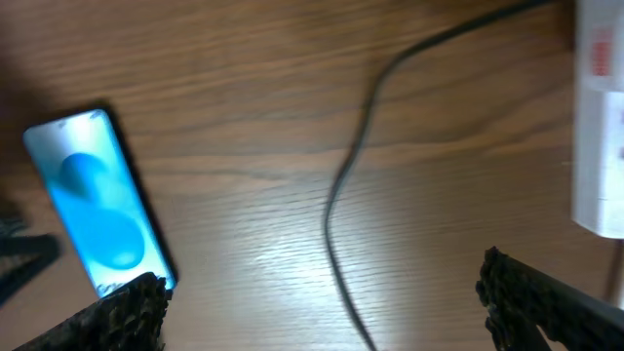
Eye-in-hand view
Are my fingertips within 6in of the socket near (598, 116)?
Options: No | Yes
No
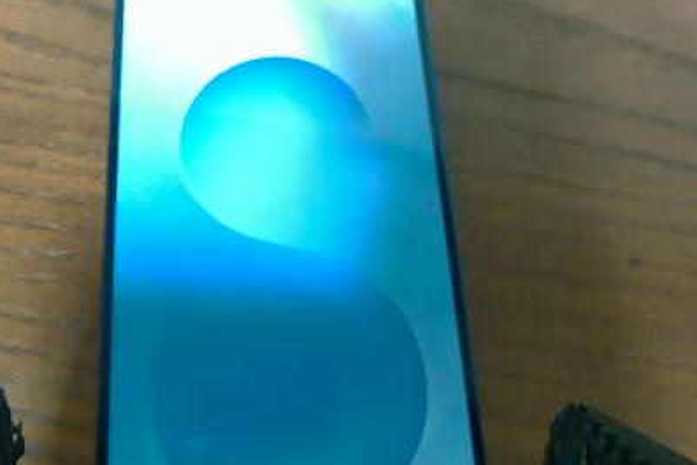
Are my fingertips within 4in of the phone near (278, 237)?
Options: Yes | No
Yes
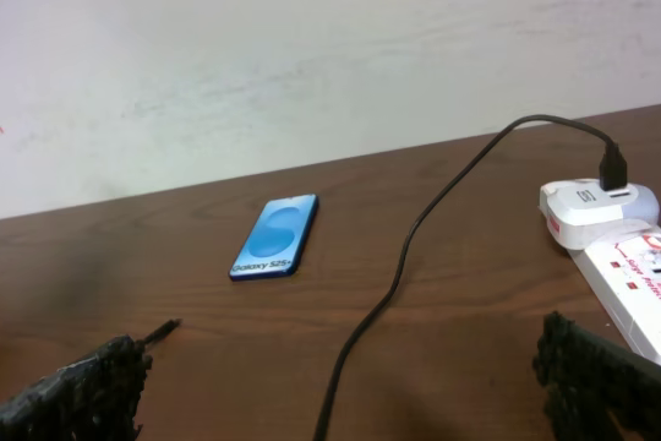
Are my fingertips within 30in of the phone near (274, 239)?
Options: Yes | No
Yes
